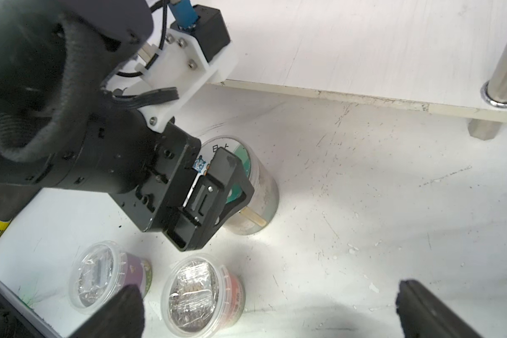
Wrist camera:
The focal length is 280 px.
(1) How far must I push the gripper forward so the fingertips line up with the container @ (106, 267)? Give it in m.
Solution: Estimated 0.158 meters.
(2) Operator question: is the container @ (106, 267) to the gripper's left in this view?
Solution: yes
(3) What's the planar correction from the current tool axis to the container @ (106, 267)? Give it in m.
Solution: You'd move 0.183 meters to the left and 0.176 meters down.
